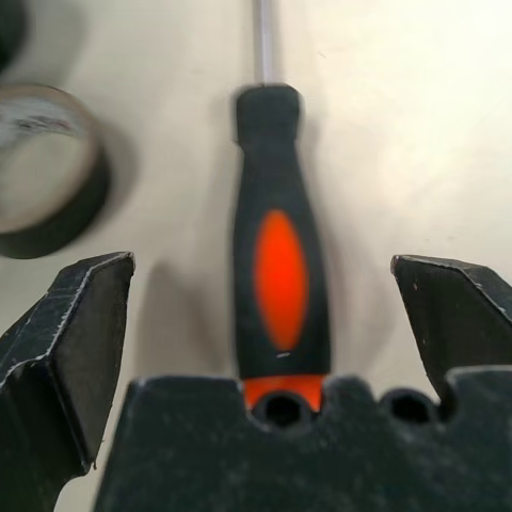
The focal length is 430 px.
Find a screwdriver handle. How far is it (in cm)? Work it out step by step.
Position in the image: (280, 283)
Opposite edges: (234, 234), (316, 229)
Span in pixels = sqrt((316 - 234)^2 + (234 - 229)^2) = 82 px
Physical span: about 2.0 cm
Depth = focal length * physical span / span in pixels = 430 * 2.0 / 82 = 10.5 cm
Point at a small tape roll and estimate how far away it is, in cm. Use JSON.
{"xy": [12, 173], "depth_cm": 12.9}
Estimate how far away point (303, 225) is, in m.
0.104
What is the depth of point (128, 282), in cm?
10.1
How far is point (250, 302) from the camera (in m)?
0.098
